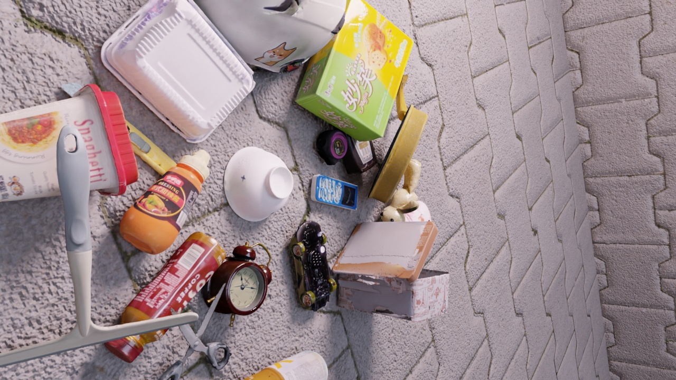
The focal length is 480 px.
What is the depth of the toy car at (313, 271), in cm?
82.9
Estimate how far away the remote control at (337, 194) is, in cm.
90.0
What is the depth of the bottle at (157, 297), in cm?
61.0
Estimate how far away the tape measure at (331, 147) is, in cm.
88.4
